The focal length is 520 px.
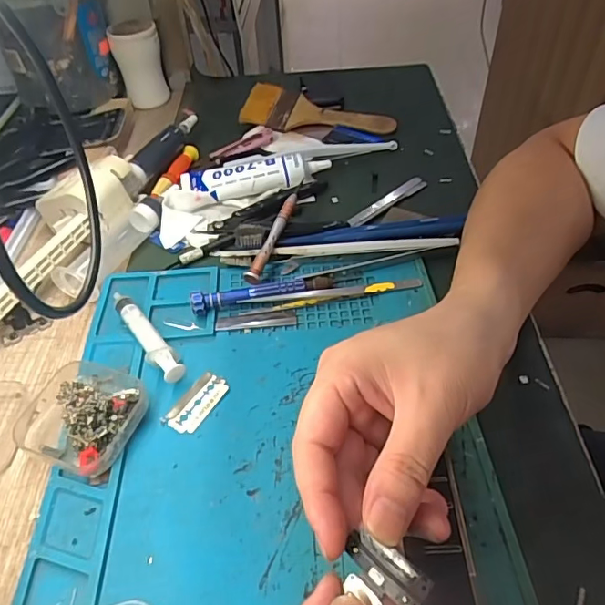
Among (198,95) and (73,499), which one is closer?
(73,499)

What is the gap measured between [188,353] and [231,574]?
14.4 cm

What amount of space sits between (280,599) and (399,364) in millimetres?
128

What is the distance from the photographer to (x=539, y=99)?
94.3 centimetres

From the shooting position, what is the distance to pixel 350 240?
40.4 centimetres

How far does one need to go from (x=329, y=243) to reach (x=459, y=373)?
20.0cm

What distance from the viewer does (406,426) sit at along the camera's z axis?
0.21 meters

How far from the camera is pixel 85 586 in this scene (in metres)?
0.25

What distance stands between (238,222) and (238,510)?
0.24 meters

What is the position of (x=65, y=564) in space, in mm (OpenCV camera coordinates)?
(-120, 132, 260)

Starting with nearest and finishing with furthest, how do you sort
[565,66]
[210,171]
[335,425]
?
[335,425]
[210,171]
[565,66]

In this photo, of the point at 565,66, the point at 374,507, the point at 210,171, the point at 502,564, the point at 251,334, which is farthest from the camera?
the point at 565,66

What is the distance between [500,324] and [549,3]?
88.2 cm

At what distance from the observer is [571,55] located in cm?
82.2

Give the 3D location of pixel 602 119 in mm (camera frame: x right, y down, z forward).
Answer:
(213, -129, 365)

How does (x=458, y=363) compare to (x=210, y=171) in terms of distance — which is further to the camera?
(x=210, y=171)

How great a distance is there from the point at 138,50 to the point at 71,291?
0.31 metres

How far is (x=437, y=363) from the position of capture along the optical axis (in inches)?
8.89

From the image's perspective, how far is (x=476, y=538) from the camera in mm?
260

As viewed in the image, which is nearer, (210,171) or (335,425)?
(335,425)

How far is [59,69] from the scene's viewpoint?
0.54 m

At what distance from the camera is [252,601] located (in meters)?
0.25

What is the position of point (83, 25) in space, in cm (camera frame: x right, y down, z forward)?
(-22.1, -28.0, 52.1)
